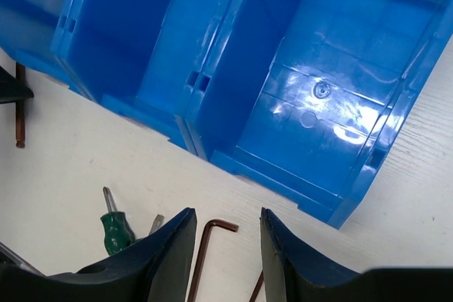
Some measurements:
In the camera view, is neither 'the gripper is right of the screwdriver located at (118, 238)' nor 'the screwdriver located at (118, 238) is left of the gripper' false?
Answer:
yes
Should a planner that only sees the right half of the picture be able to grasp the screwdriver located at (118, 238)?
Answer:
no
